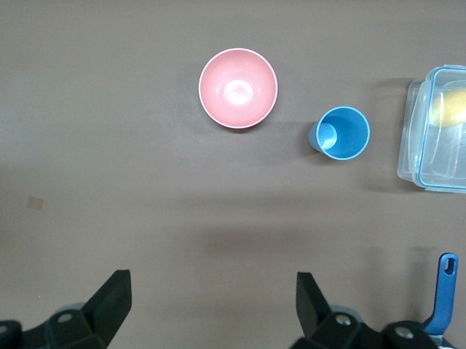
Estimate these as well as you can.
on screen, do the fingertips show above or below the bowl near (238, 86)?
below

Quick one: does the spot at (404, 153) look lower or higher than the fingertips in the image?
higher

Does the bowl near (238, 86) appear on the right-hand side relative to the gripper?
yes

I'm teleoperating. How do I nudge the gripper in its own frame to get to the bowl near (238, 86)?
0.021 m to the right, 0.182 m up, 0.383 m forward

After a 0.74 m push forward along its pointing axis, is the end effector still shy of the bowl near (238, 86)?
no

